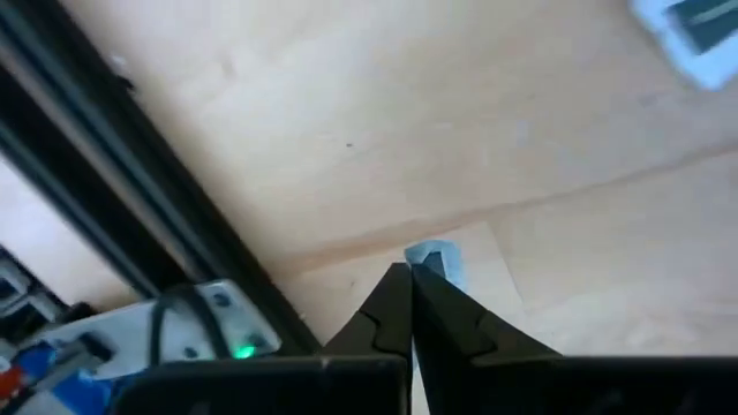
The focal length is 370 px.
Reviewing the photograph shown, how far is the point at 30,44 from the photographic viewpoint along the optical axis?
0.138m

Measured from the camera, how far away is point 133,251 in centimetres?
18.8

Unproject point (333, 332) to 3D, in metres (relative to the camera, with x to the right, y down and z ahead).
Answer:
(-0.022, 0.070, 0.214)

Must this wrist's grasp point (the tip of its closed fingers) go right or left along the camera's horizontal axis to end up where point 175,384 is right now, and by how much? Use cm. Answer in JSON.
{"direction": "left", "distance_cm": 2.9}

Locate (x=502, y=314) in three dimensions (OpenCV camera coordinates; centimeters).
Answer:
(6.1, 4.9, 17.6)

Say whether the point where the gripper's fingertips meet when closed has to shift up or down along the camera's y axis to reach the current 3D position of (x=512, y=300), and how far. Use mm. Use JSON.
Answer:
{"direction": "down", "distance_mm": 22}

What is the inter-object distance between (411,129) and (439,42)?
3.2 cm

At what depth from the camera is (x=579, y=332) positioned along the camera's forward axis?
17.0 cm

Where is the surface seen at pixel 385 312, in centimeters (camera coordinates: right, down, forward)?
(0.3, 2.0, 7.4)

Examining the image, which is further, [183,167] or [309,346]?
[309,346]

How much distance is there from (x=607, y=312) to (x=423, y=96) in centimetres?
12.3

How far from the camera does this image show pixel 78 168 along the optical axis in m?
0.174

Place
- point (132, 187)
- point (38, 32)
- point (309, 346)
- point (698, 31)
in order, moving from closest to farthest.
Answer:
1. point (698, 31)
2. point (38, 32)
3. point (132, 187)
4. point (309, 346)

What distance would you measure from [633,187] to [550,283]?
0.169 feet

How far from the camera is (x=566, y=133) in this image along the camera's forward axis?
125 mm

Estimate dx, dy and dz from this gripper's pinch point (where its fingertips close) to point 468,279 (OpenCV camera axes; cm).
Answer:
(3.4, 1.2, 6.0)

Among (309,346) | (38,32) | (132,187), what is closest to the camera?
(38,32)

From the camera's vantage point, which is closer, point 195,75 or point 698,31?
point 698,31

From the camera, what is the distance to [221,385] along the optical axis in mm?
35

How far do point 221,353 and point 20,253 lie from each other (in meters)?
0.160

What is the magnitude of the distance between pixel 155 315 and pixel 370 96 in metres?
0.153

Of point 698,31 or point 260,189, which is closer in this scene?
point 698,31

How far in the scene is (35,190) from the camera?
0.587 ft

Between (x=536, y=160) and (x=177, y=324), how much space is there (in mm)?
185

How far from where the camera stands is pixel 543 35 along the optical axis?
0.112 meters

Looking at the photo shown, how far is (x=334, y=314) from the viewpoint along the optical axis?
20.5cm

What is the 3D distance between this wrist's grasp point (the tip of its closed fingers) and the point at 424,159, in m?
0.053
